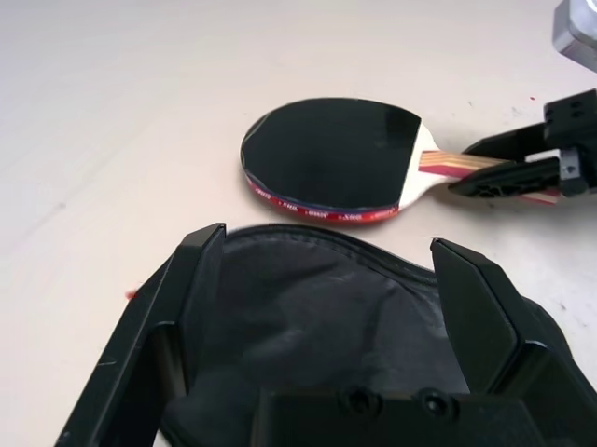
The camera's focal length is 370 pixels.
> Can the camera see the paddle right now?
Yes.
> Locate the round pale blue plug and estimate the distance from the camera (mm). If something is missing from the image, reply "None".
None
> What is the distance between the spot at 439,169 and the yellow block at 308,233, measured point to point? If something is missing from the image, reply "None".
None
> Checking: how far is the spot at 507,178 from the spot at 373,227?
106mm.
